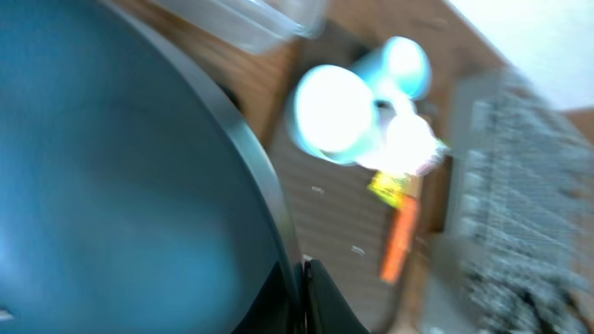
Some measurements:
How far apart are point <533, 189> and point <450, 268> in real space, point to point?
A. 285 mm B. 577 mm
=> A.
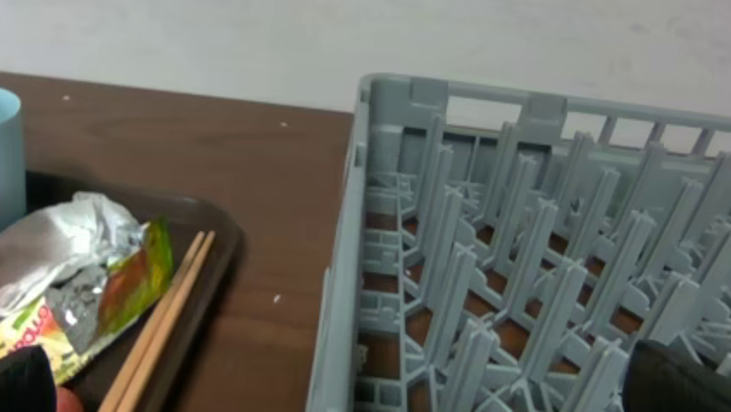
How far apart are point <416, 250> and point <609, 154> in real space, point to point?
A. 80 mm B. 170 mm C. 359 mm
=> B.
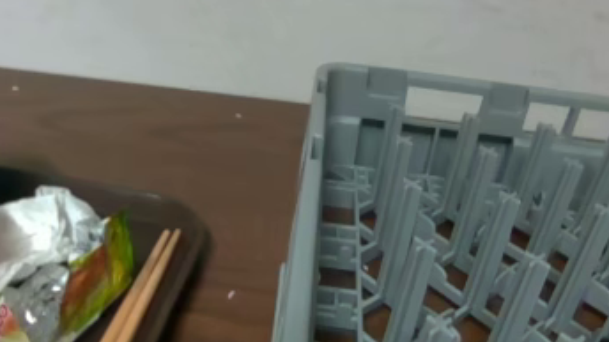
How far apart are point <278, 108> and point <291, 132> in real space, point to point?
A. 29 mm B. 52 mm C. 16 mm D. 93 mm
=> B.
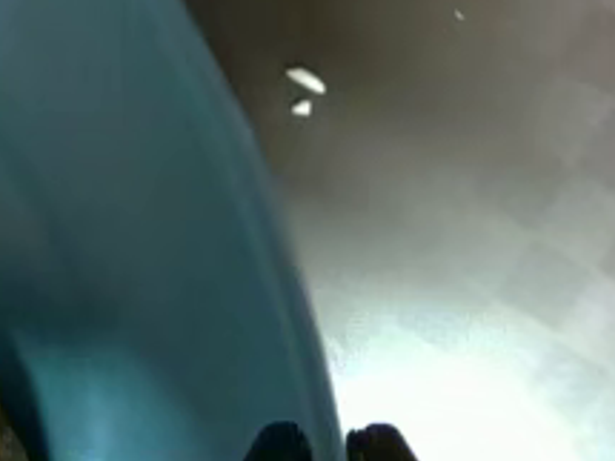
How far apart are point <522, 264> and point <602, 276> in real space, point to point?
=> 14 mm
